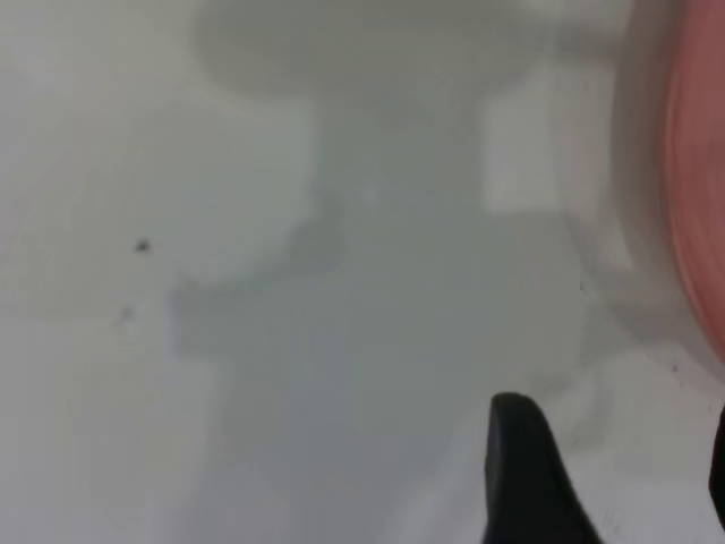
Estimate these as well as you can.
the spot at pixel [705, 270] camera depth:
21.5 centimetres
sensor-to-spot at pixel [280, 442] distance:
22.5 centimetres
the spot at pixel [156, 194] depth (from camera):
20.9 centimetres
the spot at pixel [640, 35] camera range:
20.3 centimetres
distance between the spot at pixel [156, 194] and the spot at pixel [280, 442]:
8.7 centimetres
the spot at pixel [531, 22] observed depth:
20.2 centimetres
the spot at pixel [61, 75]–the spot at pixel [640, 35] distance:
16.7 centimetres
